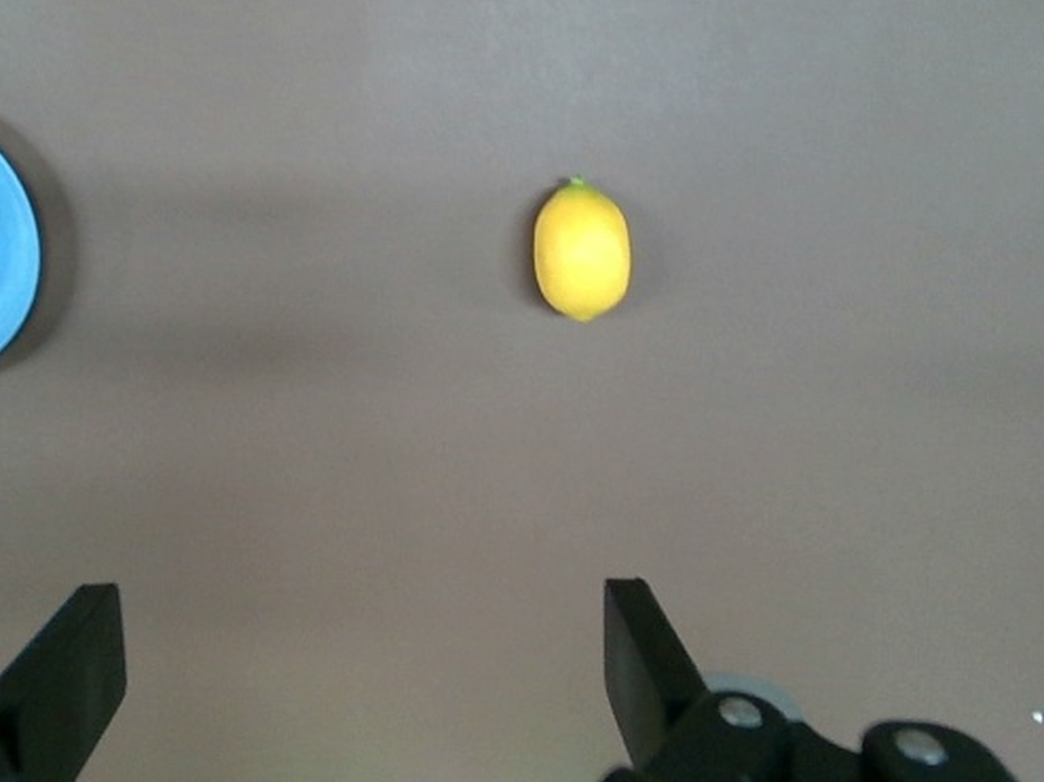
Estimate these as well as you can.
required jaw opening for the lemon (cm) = 5.7
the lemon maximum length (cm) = 8.9
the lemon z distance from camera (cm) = 50.5
